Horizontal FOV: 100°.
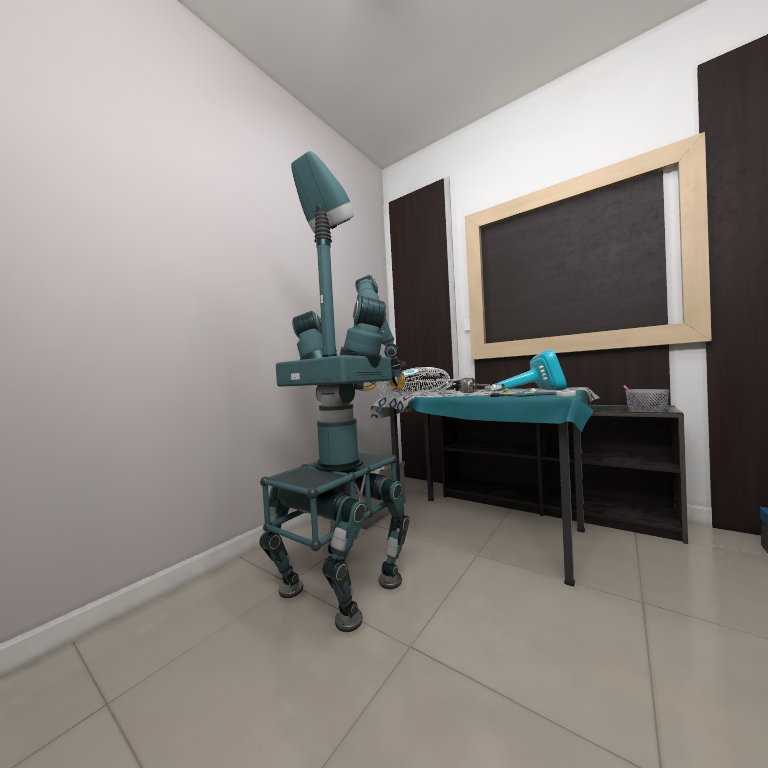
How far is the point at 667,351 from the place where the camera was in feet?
5.567

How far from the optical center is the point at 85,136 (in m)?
1.182

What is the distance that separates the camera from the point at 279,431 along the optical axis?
1819 millimetres

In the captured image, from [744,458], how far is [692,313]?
29.19 inches

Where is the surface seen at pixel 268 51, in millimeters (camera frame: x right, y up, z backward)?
(-609, 1754, -1696)

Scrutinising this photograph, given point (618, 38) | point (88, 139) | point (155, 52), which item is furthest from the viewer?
point (618, 38)

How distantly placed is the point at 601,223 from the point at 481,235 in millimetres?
702

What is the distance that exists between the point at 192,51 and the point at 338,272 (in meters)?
1.219

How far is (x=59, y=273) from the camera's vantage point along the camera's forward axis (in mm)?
1116

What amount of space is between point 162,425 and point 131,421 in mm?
110

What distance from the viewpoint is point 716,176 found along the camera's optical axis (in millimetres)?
1561

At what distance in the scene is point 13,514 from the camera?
1.015 m

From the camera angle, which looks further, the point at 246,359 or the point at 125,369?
the point at 246,359

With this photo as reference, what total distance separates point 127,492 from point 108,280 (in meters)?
0.818

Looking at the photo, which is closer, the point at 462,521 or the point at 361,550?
the point at 361,550

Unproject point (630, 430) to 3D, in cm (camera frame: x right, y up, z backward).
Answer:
(138.0, -26.0, -179.9)

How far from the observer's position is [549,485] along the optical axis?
2041mm

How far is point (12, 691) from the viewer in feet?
3.060

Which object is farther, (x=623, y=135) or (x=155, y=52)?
(x=623, y=135)

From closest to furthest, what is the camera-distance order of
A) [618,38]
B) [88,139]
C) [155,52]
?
[88,139] → [155,52] → [618,38]

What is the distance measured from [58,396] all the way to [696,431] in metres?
2.797

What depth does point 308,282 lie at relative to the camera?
202.5 cm

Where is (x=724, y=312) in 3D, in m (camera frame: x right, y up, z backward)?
(1.660, 0.349, -1.568)
